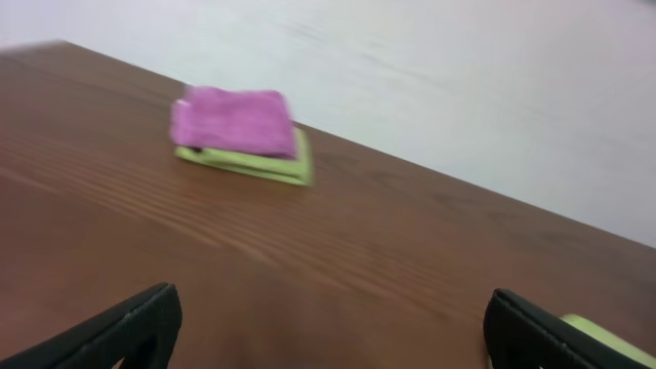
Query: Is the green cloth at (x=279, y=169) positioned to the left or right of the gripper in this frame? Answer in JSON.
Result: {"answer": "left"}
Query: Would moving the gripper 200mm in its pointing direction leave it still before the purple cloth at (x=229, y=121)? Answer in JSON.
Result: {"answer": true}
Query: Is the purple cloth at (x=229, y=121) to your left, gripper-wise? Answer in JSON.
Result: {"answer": true}
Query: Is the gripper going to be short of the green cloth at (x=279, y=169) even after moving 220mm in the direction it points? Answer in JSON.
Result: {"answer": true}
